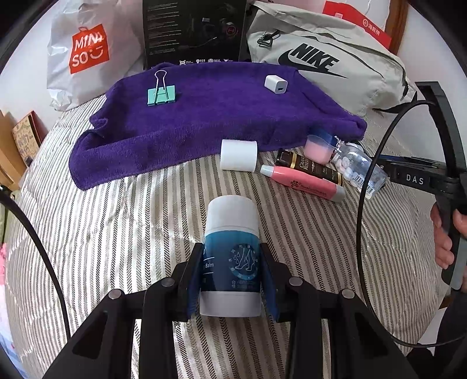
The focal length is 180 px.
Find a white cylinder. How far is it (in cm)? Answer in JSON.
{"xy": [239, 155], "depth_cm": 14.6}
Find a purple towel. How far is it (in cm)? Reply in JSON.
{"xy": [222, 100], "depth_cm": 22.5}
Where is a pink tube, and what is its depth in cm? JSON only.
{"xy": [295, 179], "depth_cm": 15.3}
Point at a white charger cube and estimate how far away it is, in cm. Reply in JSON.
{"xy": [274, 83], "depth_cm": 24.1}
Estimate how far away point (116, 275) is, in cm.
10.9
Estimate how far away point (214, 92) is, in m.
0.238
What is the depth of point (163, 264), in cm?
11.9
